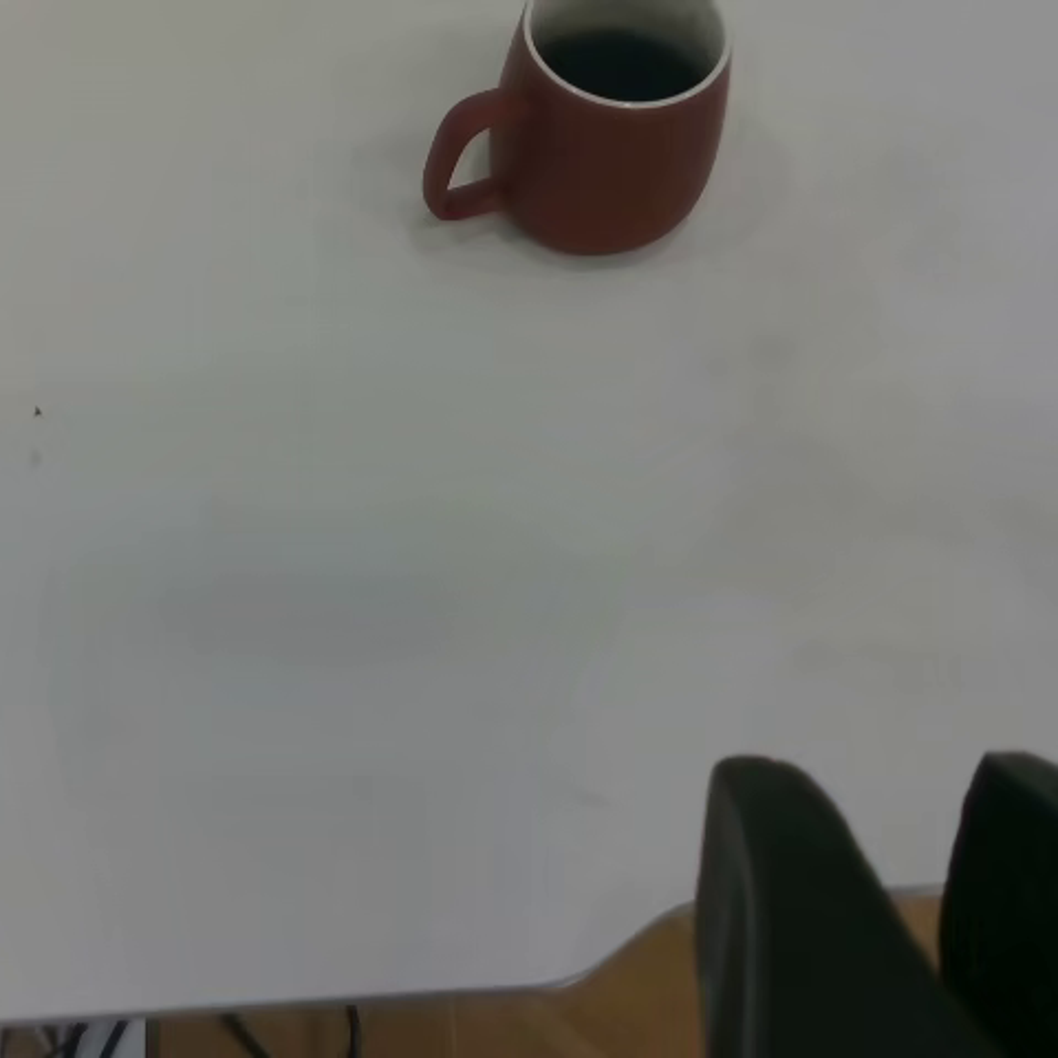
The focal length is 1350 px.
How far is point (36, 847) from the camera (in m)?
0.47
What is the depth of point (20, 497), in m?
0.52
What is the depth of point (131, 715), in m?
0.48
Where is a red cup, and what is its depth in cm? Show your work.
Location: (596, 175)
Edges: (441, 126), (721, 126)
Size in the image = 721 − 441 = 280 px
True size ≈ 11.0 cm
Depth = focal length × true size ÷ size in the image = 1350 × 11.0 ÷ 280 = 53.0 cm
